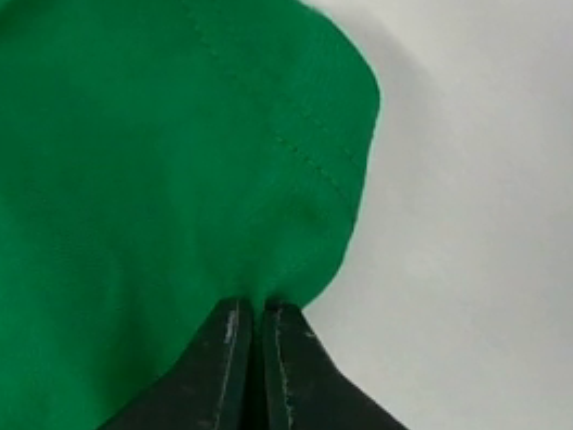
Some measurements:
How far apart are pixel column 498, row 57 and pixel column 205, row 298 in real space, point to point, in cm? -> 9.0 centimetres
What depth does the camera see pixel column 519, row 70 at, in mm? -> 199 millimetres
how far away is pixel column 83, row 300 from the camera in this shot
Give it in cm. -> 16.1 centimetres
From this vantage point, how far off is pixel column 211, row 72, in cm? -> 16.5 centimetres
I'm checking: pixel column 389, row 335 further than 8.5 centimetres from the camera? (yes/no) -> Yes
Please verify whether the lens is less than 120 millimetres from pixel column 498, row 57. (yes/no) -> No
